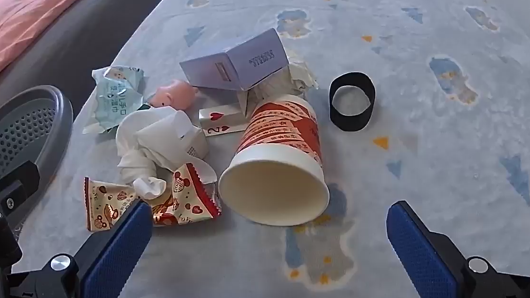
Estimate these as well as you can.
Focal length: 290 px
Query: Counting sideways only, which of the red-and-white paper cup or the blue wet-wipe packet at (x=120, y=86) sits farther from the right side of the frame?
Result: the blue wet-wipe packet
Query: Which way does the red-and-white paper cup slide in the picture if it's pulled toward the blue wet-wipe packet at (x=120, y=86), right or left?
Result: left
Query: Which is safer from a crop that removes the bottom part of the photo, the red-and-white paper cup or the blue wet-wipe packet at (x=120, y=86)?
Result: the blue wet-wipe packet
Query: For a time-of-flight sensor at the lens, would the blue wet-wipe packet at (x=120, y=86) or the red-and-white paper cup return its echo later? Answer the red-and-white paper cup or the blue wet-wipe packet at (x=120, y=86).
Result: the blue wet-wipe packet
